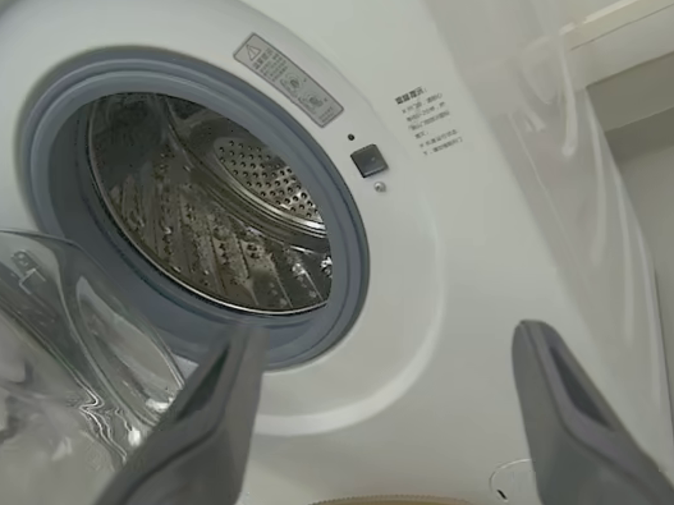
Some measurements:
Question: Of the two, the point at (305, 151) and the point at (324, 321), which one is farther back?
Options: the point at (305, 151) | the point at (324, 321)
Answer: the point at (324, 321)

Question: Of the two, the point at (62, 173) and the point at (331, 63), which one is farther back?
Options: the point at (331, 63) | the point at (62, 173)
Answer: the point at (62, 173)

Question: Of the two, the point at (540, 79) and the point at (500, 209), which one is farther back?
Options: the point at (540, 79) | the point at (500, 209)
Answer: the point at (540, 79)

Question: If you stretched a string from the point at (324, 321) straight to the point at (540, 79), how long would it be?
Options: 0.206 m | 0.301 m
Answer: 0.301 m

